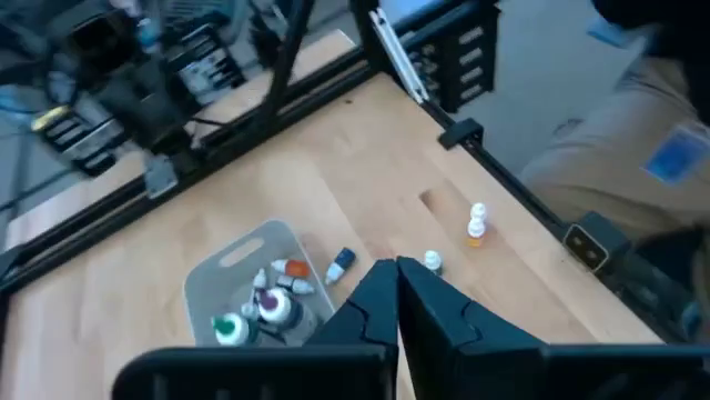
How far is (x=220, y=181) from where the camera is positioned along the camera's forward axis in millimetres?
584

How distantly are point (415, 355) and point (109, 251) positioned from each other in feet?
2.095

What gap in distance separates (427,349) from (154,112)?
339 millimetres

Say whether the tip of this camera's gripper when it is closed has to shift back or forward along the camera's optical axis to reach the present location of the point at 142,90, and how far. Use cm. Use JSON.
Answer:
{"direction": "forward", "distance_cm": 20.6}

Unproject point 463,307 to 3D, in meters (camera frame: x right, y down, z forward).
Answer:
(0.021, 0.021, 0.072)

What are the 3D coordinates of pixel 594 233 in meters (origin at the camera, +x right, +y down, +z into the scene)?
(0.222, 0.028, 0.335)

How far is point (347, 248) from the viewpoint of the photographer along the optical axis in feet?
1.470

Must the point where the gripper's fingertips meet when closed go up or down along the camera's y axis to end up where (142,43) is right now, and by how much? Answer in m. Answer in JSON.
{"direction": "up", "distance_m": 0.163}

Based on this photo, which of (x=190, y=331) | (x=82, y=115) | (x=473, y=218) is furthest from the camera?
(x=190, y=331)

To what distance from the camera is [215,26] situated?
0.334 meters

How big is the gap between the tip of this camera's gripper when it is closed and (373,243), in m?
0.343

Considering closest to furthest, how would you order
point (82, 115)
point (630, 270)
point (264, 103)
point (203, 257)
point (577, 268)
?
1. point (82, 115)
2. point (630, 270)
3. point (577, 268)
4. point (203, 257)
5. point (264, 103)

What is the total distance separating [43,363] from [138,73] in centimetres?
45.1

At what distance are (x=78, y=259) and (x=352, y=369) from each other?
2.344 feet

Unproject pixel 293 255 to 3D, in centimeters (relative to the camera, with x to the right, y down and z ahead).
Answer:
(-8.2, 6.4, 45.6)

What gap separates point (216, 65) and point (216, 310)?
27.6cm

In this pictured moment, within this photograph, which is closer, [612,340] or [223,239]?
[612,340]

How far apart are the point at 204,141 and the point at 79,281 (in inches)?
11.46

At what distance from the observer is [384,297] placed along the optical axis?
0.077 meters

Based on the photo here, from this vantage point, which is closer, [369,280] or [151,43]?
[369,280]

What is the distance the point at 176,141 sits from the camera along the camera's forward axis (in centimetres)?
54.6

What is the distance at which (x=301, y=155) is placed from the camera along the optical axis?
56.4cm

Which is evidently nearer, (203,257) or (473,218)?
(473,218)

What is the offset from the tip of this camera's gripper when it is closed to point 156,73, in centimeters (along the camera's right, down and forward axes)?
(-19.0, -13.5, 20.9)

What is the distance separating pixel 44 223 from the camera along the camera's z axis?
62.9 centimetres

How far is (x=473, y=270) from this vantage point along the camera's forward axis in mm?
399

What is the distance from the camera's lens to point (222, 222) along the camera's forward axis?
1.760 feet
